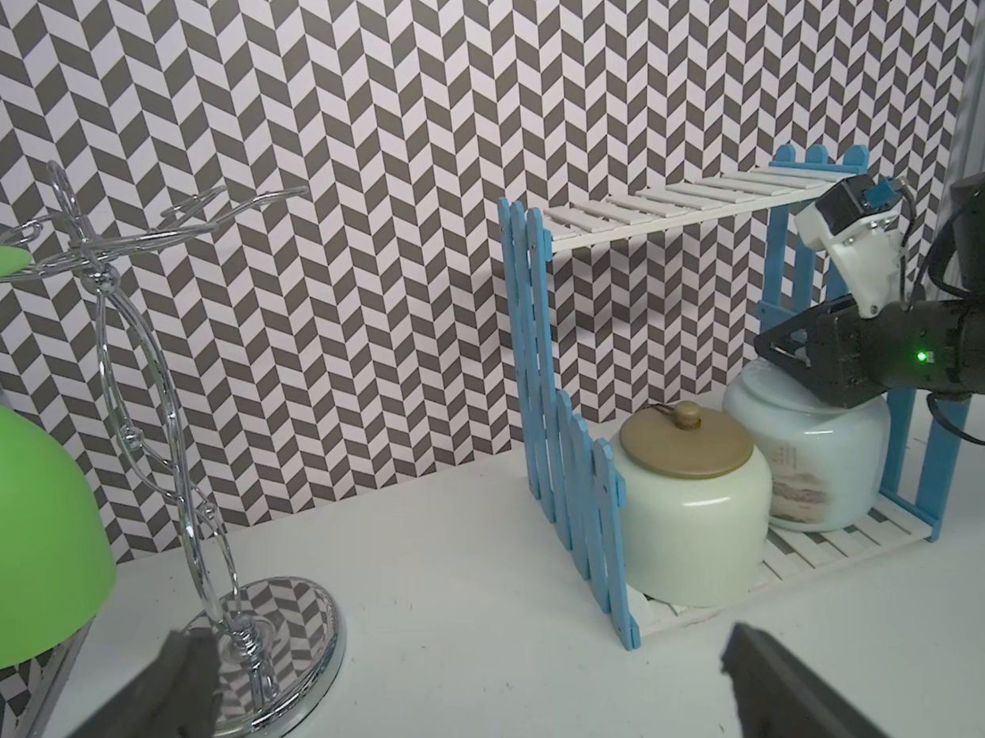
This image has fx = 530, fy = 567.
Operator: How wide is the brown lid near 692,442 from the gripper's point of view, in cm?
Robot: It measures about 6.0 cm.
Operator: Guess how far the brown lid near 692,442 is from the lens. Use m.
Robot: That's 0.406 m.
